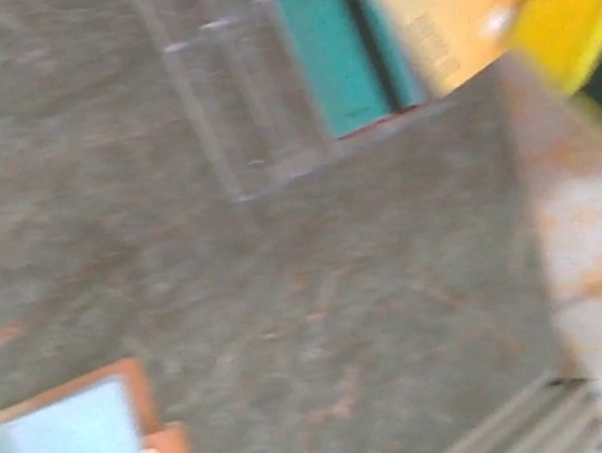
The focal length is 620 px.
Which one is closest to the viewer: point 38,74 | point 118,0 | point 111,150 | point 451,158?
point 38,74

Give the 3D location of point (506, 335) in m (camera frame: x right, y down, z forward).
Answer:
(0.188, 0.101, 0.590)

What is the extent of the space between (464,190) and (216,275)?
0.968 feet

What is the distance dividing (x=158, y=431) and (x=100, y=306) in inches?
2.87

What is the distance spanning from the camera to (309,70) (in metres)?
0.379

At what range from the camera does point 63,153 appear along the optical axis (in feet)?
1.013

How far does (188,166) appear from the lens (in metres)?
0.364

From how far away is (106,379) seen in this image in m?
0.288

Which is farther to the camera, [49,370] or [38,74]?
[38,74]

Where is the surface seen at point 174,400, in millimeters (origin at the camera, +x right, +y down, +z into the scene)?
(-69, 95, 329)

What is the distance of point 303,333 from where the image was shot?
0.406 m

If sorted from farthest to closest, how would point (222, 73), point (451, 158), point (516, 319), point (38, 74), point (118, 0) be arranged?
point (516, 319), point (451, 158), point (222, 73), point (118, 0), point (38, 74)

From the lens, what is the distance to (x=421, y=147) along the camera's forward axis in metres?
0.542

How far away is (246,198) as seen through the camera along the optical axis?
1.287ft

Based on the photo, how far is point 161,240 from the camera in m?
0.342

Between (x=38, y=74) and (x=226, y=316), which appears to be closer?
(x=38, y=74)

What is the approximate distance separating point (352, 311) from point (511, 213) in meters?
0.263

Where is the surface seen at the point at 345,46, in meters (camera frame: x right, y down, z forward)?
(0.024, -0.102, 0.367)

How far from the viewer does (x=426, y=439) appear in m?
0.482

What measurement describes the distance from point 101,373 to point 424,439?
0.923ft

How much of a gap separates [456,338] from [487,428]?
0.087 meters

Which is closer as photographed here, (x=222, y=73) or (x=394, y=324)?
(x=222, y=73)

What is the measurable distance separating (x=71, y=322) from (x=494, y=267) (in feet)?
1.365
